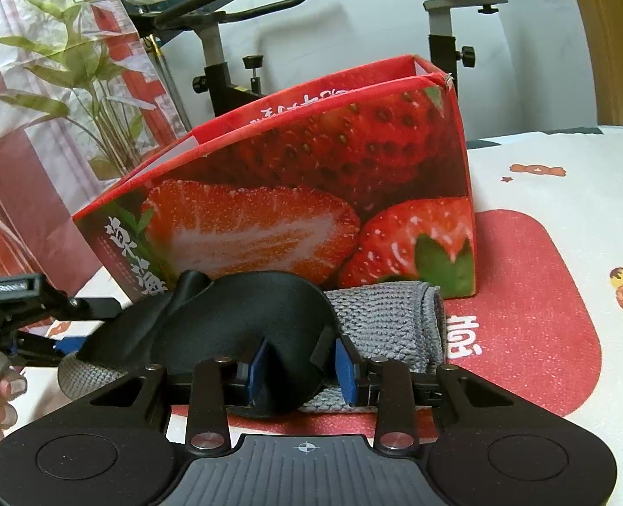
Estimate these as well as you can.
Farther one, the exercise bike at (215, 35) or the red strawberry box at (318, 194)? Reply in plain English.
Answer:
Comparing the exercise bike at (215, 35) with the red strawberry box at (318, 194), the object at greater depth is the exercise bike.
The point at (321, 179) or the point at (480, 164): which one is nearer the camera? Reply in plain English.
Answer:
Comparing how far the point at (321, 179) and the point at (480, 164) are from the camera, the nearer is the point at (321, 179).
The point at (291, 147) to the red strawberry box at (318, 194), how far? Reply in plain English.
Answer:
The estimated distance from the red strawberry box at (318, 194) to the point at (291, 147) is 2.8 cm.
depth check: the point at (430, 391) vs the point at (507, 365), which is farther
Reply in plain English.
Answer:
Of the point at (430, 391) and the point at (507, 365), the one farther from the camera is the point at (507, 365).
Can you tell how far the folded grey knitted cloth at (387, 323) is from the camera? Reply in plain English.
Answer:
From the viewpoint of this photo, the folded grey knitted cloth at (387, 323) is 14.7 cm away.
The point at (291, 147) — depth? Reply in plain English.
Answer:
The depth of the point at (291, 147) is 14.5 cm.
